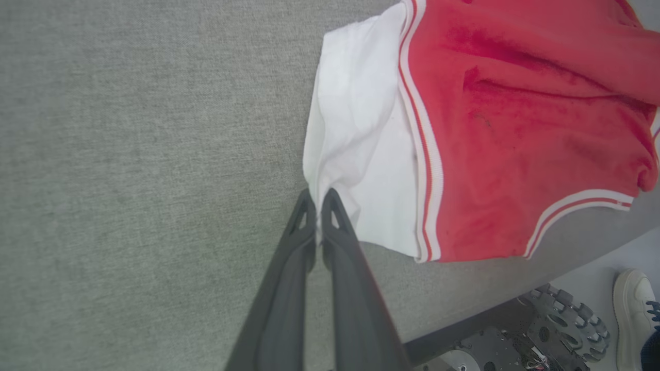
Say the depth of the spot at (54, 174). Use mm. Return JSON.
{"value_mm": 114}
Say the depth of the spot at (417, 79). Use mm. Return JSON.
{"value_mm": 153}
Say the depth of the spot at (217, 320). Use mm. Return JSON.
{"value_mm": 130}
